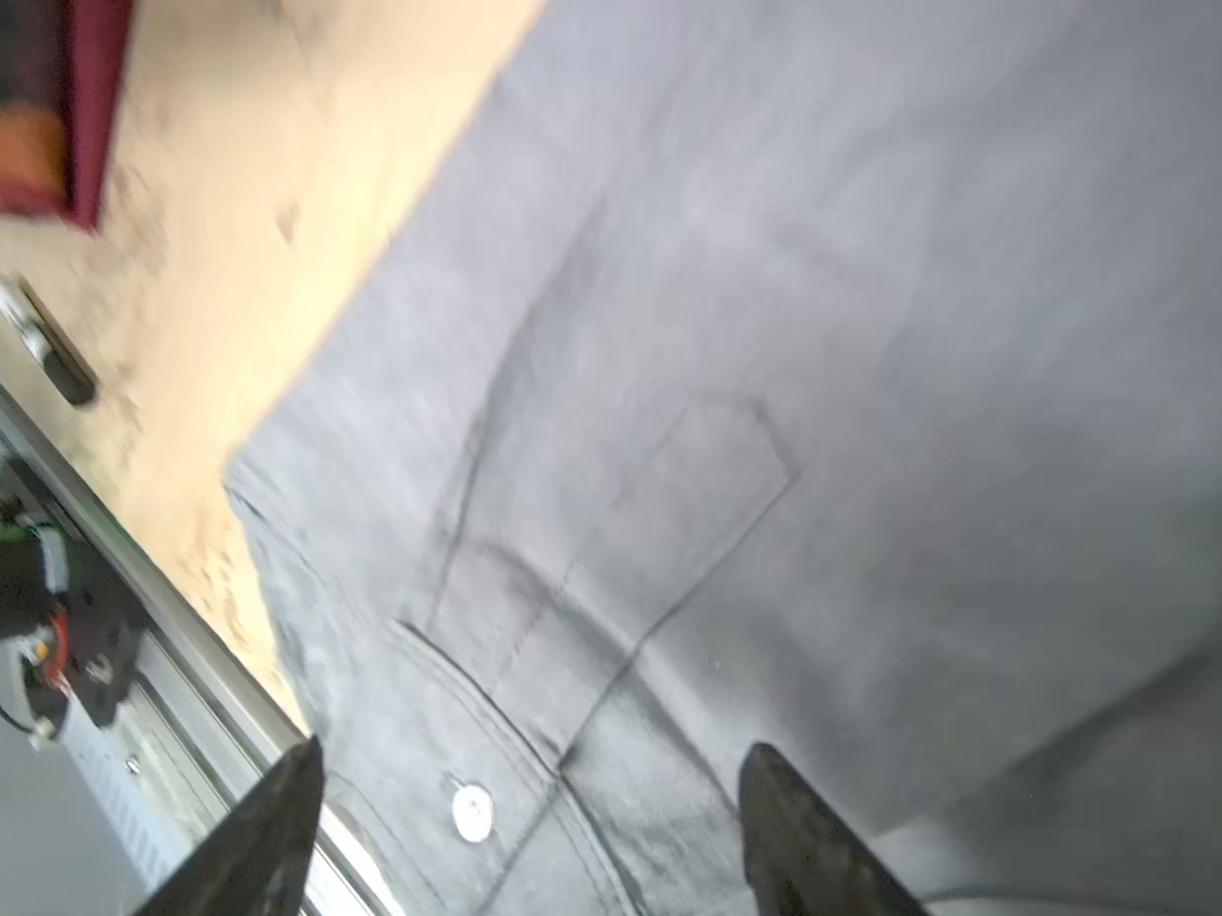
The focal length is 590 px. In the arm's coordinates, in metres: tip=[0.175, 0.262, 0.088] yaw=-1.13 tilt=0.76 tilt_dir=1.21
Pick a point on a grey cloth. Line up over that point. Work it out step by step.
Grey cloth: at (829, 411)
Going straight down, the gripper lands at: (681, 665)
Offset right in the picture: about 0.038 m
Offset up in the picture: about 0.060 m
Picture right, in the arm's axes = (cos(yaw), sin(yaw)) = (cos(-1.13), sin(-1.13)) = (0.427, -0.904)
Picture up, in the arm's axes = (-sin(yaw), cos(yaw)) = (0.904, 0.427)
Move = offset right * picture right + offset up * picture up = 0.038 * (0.427, -0.904) + 0.060 * (0.904, 0.427) = (0.070, -0.009) m
Target = tip + move = (0.175, 0.262) + (0.070, -0.009) = (0.245, 0.253) m
Length of the move = sqrt(0.070^2 + (-0.009)^2) = 0.071 m
Lined up to begin with (within 0.02 m)? 0.071 >= 0.02, so no
